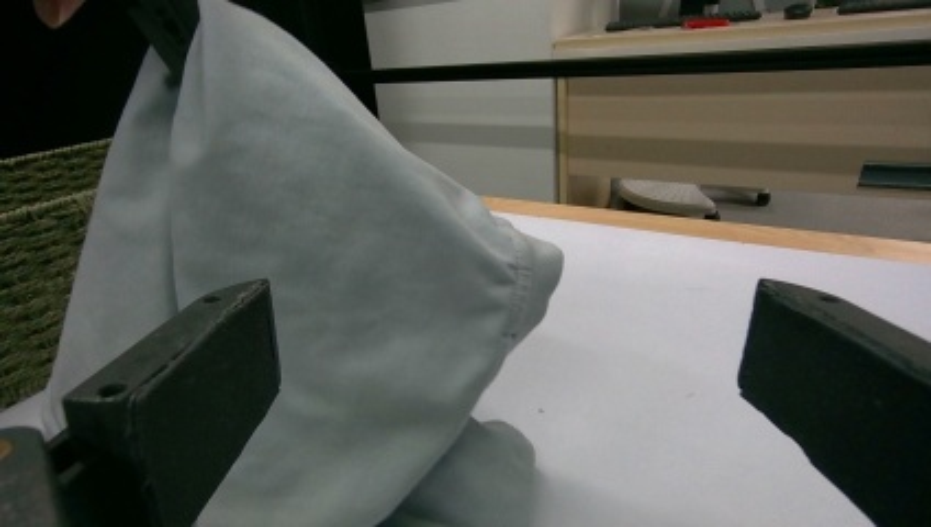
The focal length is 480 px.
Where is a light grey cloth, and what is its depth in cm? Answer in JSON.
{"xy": [262, 185], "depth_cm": 16.3}
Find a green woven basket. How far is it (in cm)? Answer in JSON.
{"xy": [49, 181], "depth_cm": 51.0}
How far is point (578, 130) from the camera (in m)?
1.600
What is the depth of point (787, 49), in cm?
97.1
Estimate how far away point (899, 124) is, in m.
1.148
